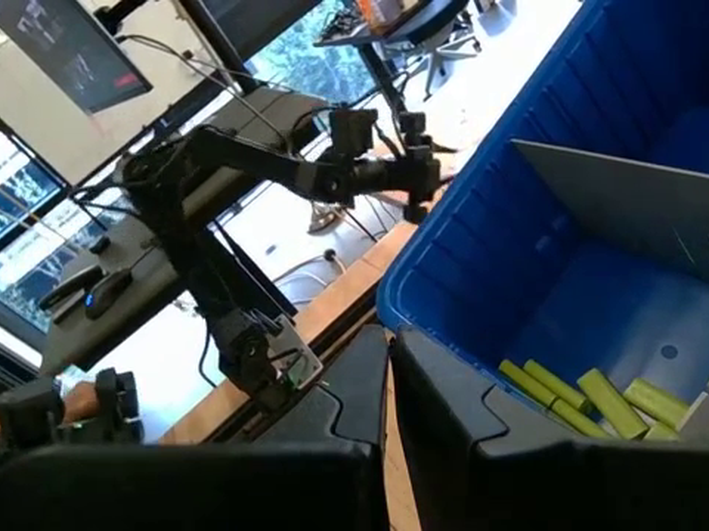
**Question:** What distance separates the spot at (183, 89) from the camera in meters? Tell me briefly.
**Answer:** Somewhere near 2.69 meters.

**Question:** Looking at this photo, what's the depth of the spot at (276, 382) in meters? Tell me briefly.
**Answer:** Approximately 0.71 meters.

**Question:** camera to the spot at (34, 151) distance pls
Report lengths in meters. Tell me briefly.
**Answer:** That's 2.47 meters.

